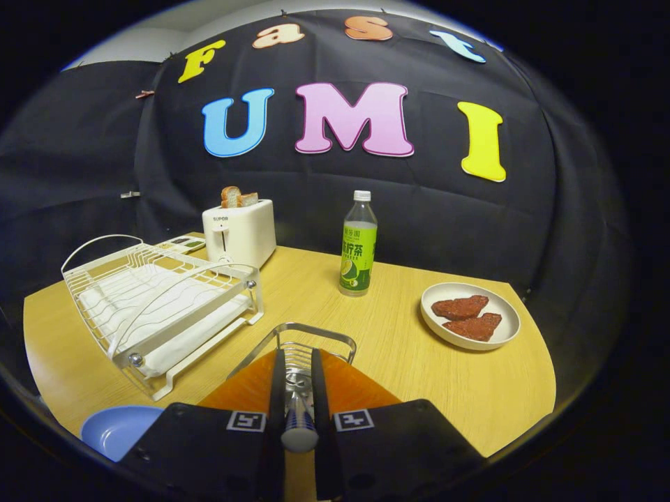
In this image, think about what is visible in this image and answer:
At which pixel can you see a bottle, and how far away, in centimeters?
[359, 244], 38.0 centimeters

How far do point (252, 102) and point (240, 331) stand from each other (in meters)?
0.781

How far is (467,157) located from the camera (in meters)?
0.522

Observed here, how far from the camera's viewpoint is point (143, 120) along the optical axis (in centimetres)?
62.8

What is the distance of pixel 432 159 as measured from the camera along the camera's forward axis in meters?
0.549

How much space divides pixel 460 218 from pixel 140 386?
0.798 metres

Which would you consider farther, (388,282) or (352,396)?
(388,282)

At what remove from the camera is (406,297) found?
1.381 feet

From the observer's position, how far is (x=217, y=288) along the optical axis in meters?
0.391

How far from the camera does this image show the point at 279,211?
2.287 feet

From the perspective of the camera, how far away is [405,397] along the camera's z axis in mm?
197

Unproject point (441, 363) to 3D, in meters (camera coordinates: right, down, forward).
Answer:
(0.150, 0.168, 0.248)

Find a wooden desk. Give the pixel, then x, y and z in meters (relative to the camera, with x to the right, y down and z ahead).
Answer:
[406,362], at (0.099, 0.164, 0.255)

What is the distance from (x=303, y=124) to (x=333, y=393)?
71.5cm

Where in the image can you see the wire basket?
(302,341)

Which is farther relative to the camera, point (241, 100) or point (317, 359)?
point (241, 100)

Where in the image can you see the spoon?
(299, 411)

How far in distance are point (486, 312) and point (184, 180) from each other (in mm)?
1079

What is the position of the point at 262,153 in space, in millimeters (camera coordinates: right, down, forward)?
(-217, -360, 640)

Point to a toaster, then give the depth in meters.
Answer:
(239, 234), 0.419 meters

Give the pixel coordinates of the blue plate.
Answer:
(117, 429)

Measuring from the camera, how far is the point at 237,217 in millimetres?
407

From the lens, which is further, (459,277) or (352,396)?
(459,277)
